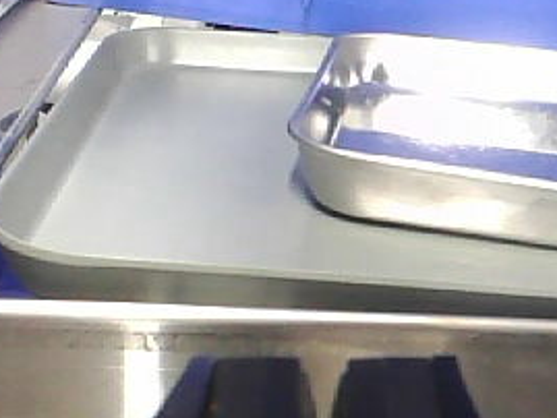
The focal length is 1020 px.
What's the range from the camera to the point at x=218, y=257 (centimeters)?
31.0 cm
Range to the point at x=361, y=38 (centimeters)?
44.9 cm
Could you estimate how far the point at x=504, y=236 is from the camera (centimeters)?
33.1 cm
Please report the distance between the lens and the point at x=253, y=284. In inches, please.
11.2 in
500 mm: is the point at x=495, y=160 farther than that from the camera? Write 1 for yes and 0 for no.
0
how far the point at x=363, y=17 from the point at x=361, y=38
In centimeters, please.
4.2 cm
